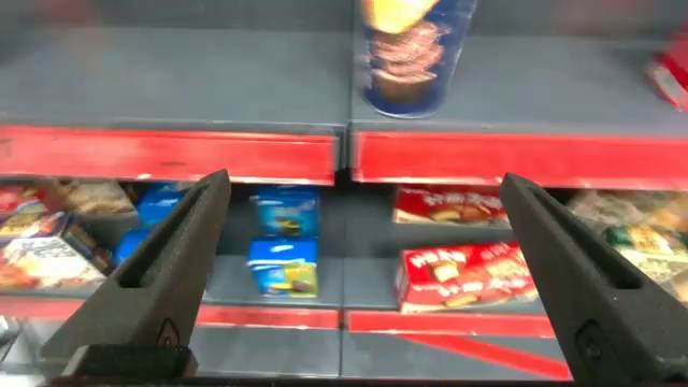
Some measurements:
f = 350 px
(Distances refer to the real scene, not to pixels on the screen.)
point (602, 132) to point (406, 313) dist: 41.0 cm
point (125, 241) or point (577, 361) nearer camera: Point (577, 361)
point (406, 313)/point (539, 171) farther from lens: Point (406, 313)
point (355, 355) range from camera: 70.0 cm
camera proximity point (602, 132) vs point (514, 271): Point (602, 132)
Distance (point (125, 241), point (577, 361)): 58.3 cm
